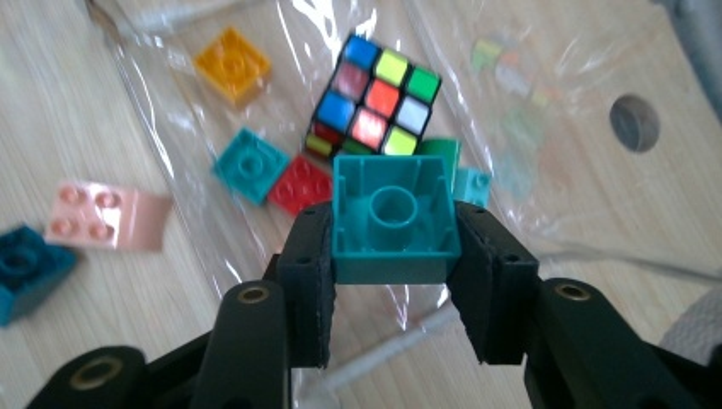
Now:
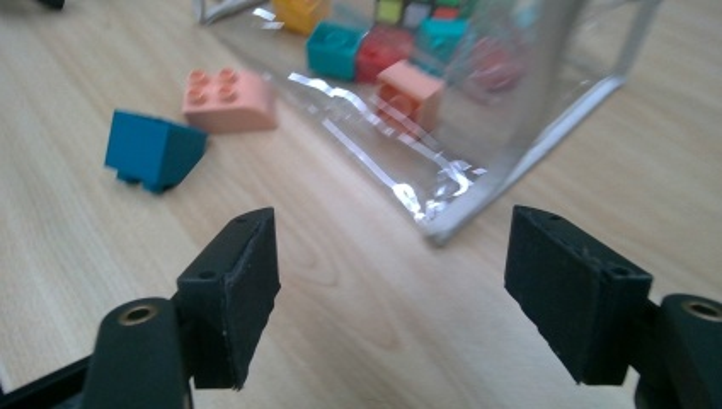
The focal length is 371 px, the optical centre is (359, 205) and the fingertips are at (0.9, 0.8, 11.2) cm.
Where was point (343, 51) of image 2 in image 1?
[256, 183]
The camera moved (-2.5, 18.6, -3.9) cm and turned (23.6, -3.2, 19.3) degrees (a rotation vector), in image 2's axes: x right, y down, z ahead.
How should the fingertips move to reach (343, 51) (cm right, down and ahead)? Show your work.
Same point in image 1: (256, 183)
Lens distortion: small
Without the rotation = (256, 183) rotated by (-23.6, 3.2, -19.3) degrees = (296, 373)
Disparity in y = 373 − 51 = 322 px
Pixels from centre = 373 − 205 = 168 px
Depth = (focal length × move down − pixels from centre × move ahead) ÷ disparity = (371 × 18.6 − 168 × (-3.9)) ÷ 322 = (6900.6 − (-655.2)) ÷ 322 = 7555.8 ÷ 322 = 23.5 cm
Right of the camera = (x − centre x) × depth ÷ focal length = (343 − 359) × 23.5 ÷ 371 = -1.0 cm
Down from the camera = (y − centre y) × depth ÷ focal length = (51 − 205) × 23.5 ÷ 371 = -9.8 cm
From the fingertips = (right, down, depth) − fingertips = (-1.0, -9.8, 23.5) − (0.9, 0.8, 11.2) = (-1.9, -10.6, 12.3) cm
Between the fingers? no
